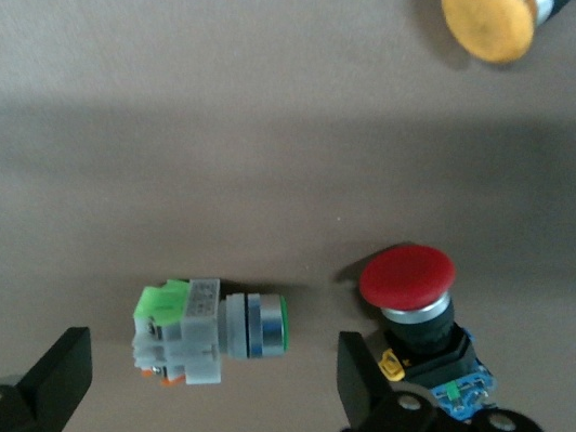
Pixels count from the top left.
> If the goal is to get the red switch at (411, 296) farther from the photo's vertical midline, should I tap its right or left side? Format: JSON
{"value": "left"}
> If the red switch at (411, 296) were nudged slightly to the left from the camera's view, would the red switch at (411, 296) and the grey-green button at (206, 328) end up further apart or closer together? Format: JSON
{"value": "closer together"}
